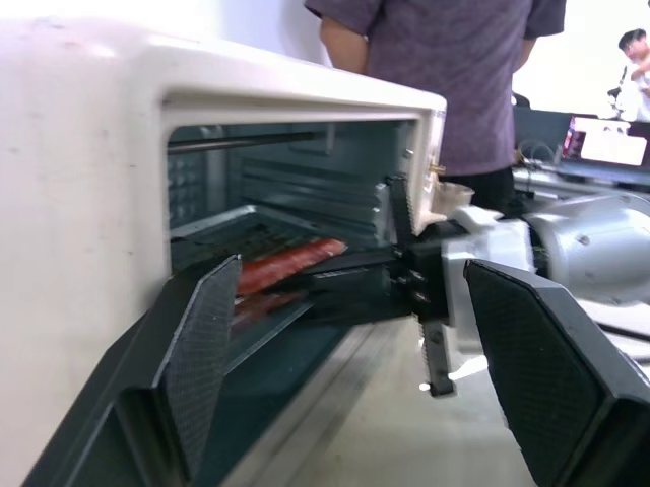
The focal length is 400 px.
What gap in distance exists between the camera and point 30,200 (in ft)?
0.295

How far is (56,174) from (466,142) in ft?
3.085

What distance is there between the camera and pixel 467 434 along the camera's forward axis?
0.256 meters

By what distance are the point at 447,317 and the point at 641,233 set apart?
103 mm

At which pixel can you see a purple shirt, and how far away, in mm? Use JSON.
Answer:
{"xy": [446, 61], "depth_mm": 866}

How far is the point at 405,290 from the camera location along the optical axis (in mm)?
224

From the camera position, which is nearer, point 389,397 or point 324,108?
point 324,108

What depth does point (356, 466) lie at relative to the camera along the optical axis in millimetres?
231

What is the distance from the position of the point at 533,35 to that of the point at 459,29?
18.6 cm

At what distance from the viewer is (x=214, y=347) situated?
0.275ft

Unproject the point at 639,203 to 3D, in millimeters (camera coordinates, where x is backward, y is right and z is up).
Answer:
(-211, 168, 22)

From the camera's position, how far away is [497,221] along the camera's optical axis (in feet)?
0.668

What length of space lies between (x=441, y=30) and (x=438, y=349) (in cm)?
83.3

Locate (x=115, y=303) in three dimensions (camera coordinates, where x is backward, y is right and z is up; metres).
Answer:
(-0.092, -0.048, -0.014)

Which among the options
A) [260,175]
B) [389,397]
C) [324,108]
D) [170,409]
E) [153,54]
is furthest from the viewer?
[260,175]

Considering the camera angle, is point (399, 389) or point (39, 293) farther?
point (399, 389)

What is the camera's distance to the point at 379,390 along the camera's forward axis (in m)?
0.286

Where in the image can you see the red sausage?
(289,267)

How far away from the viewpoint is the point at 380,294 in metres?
0.233
